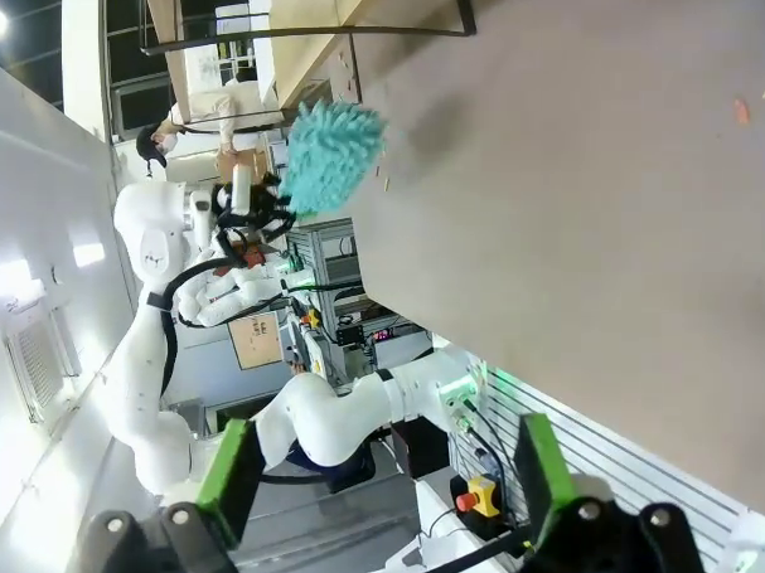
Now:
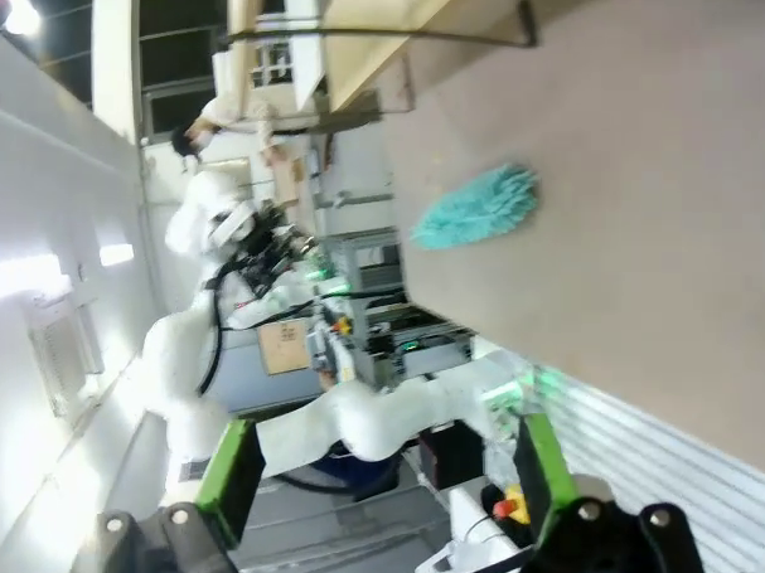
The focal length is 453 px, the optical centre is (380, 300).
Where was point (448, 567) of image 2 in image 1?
[418, 559]
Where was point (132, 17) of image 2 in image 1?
[100, 12]
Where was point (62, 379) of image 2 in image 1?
[37, 385]
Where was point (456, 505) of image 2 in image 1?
[421, 498]
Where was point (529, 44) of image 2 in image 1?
[468, 32]
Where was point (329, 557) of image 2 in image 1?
[313, 548]
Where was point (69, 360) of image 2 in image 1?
[45, 365]
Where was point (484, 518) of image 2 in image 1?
[446, 512]
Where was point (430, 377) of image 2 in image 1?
[385, 373]
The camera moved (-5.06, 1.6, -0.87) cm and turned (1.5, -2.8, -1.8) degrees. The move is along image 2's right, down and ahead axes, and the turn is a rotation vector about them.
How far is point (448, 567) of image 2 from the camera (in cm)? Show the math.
Match in image 1: (418, 559)
Lens distortion: too large to triangulate
Estimated depth ~ 114.5 cm
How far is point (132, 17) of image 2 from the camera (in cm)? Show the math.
Match in image 1: (100, 12)
Lens distortion: too large to triangulate
Estimated depth ~ 462.3 cm
